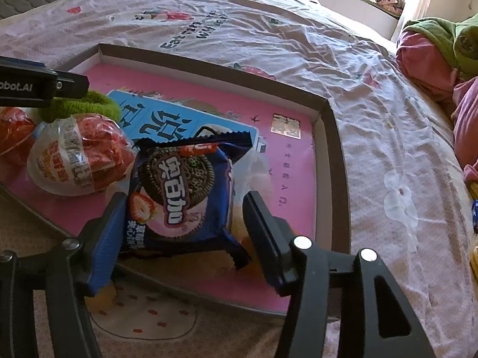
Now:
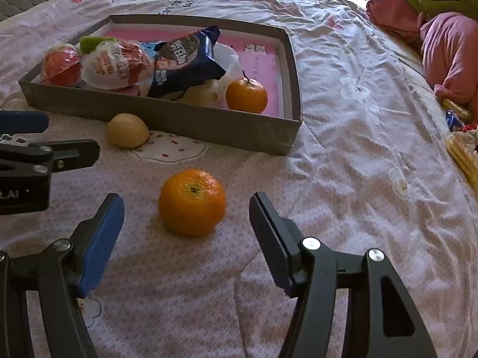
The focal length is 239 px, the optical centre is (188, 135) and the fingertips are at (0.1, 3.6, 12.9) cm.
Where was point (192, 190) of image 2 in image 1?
out of view
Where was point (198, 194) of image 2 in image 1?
out of view
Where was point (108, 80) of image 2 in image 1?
[62, 186]
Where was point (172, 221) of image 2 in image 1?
out of view
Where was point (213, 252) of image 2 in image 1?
out of view
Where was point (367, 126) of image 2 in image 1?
[407, 266]
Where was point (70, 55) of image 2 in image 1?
[18, 127]
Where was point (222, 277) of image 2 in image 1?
out of view
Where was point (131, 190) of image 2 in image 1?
out of view
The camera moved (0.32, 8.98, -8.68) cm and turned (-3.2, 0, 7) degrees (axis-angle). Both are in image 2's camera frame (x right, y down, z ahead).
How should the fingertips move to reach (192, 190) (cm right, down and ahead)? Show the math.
Same point in image 1: out of view, so can't triangulate
Depth by eye ≈ 13.0 cm
Right of the camera = (x - centre x) * depth / focal length = (192 - 188) * 13.0 / 239 = 0.2 cm
Down from the camera = (y - centre y) * depth / focal length = (190 - 135) * 13.0 / 239 = 3.0 cm
From the fingertips = (right, down, depth) - fingertips = (0.2, 3.0, 13.0) - (0.1, 3.6, 12.9) = (0.1, -0.6, 0.1) cm
Would the fingertips close on that exact spot? yes
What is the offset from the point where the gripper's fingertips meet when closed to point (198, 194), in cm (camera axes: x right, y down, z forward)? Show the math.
Same point in image 1: out of view, so can't triangulate
Depth by eye ≈ 12.8 cm
Right of the camera = (x - centre x) * depth / focal length = (198 - 188) * 12.8 / 239 = 0.5 cm
Down from the camera = (y - centre y) * depth / focal length = (194 - 135) * 12.8 / 239 = 3.2 cm
From the fingertips = (right, down, depth) - fingertips = (0.5, 3.2, 12.8) - (0.1, 3.6, 12.9) = (0.4, -0.4, -0.1) cm
Would the fingertips close on that exact spot? yes
